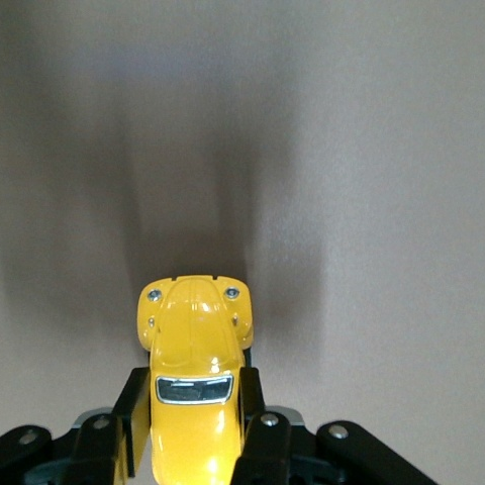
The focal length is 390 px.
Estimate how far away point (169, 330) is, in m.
0.142
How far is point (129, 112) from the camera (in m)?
0.154
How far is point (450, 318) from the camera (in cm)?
17.2
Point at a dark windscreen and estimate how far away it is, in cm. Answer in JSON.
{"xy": [193, 389], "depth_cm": 13.7}
